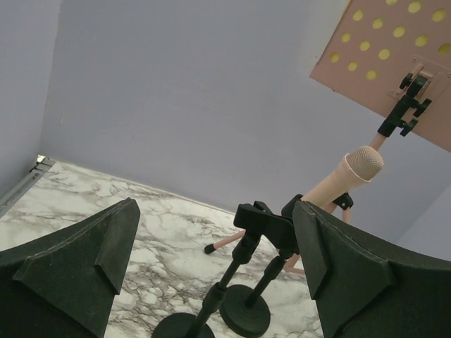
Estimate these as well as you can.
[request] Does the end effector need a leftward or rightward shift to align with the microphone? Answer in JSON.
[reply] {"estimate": "right"}
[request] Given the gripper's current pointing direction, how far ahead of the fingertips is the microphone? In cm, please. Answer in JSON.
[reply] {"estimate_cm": 16.2}
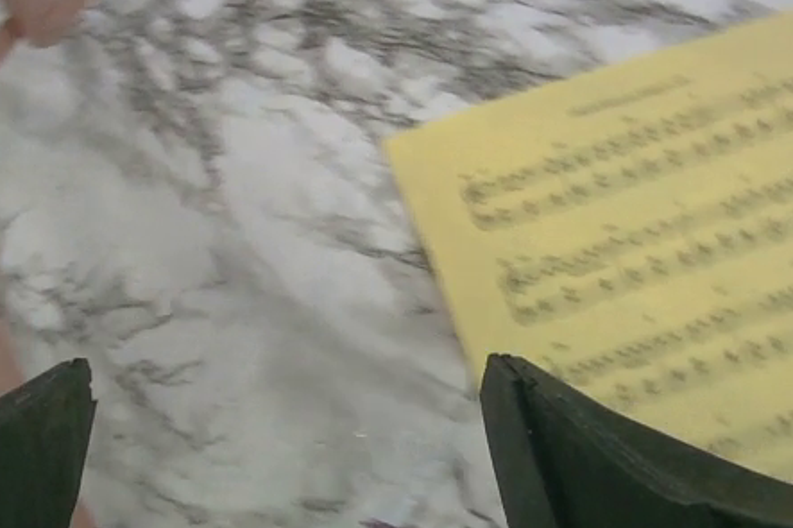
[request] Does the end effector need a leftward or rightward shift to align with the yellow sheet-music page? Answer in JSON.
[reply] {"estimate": "right"}
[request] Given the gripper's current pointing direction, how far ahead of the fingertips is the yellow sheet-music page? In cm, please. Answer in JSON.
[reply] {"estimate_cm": 11.7}
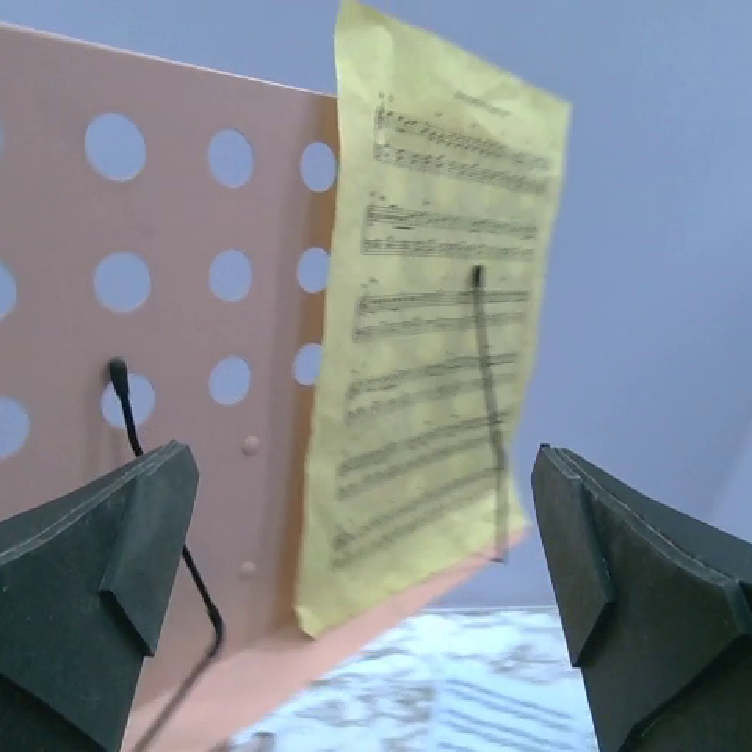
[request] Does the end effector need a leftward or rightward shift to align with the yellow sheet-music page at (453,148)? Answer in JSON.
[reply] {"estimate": "right"}
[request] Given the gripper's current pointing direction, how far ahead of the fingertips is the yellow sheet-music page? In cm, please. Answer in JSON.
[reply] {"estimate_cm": 20.4}
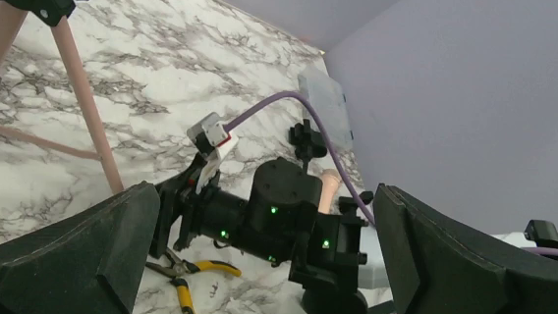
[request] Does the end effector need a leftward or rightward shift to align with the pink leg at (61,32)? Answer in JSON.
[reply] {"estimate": "left"}
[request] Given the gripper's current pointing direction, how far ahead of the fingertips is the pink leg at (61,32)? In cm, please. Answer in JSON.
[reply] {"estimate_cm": 16.1}
